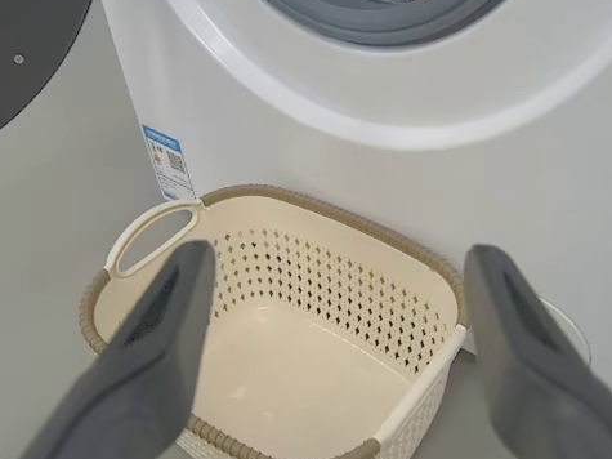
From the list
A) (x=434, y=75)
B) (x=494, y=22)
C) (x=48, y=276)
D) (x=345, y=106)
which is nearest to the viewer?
(x=494, y=22)

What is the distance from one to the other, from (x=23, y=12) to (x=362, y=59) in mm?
263

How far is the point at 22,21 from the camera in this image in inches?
18.71

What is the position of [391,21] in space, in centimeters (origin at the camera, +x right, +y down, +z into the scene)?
(6.0, -14.4, 42.5)

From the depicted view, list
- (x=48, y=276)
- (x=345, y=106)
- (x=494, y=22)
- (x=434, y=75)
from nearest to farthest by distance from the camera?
(x=494, y=22) → (x=434, y=75) → (x=345, y=106) → (x=48, y=276)

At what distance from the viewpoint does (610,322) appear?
0.438m

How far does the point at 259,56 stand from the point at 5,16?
19.8 cm

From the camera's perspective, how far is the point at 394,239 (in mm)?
520

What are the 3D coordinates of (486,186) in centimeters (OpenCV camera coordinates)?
(12.7, -3.0, 43.7)

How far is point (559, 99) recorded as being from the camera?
365 millimetres

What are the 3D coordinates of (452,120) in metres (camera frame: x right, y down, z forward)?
(0.105, -0.076, 0.439)

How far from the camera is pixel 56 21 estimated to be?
491 mm

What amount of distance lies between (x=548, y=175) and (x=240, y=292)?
34.5 cm

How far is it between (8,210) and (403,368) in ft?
1.804

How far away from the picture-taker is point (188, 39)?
0.550m

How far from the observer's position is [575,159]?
38.0cm

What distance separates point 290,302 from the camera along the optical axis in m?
0.641

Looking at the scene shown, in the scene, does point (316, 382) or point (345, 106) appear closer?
point (345, 106)

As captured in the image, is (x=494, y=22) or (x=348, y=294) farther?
(x=348, y=294)

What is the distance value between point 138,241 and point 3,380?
0.210 m

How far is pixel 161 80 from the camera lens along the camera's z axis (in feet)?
2.023

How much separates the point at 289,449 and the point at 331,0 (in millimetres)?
361

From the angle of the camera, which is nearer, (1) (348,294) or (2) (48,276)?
(1) (348,294)
